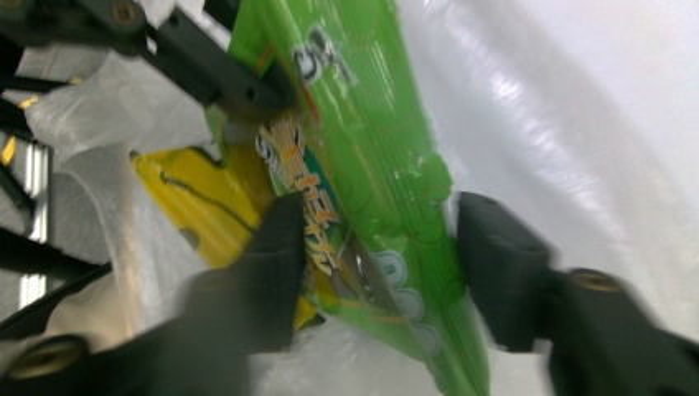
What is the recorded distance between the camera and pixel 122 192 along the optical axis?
25.4 cm

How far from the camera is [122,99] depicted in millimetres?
255

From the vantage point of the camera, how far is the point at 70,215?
1061mm

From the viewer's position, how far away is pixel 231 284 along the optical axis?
0.06 meters

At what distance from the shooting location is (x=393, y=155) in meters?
0.08

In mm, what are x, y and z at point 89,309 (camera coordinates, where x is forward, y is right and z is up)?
(344, -251, -108)

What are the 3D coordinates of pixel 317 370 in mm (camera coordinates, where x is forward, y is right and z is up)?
(189, -17, -92)

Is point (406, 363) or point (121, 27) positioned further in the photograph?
point (406, 363)

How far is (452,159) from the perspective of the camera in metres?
0.21

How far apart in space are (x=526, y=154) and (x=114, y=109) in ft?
0.90

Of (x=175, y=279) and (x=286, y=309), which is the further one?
(x=175, y=279)

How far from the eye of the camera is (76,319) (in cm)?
34.0

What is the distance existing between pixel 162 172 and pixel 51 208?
1244mm

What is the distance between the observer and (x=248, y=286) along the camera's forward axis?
0.210 feet

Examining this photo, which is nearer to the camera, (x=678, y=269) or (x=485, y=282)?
(x=485, y=282)

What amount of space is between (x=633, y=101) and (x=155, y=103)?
0.30 metres

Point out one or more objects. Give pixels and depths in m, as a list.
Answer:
- green snack packet (355, 106): 0.080 m
- yellow packet (198, 198): 0.159 m
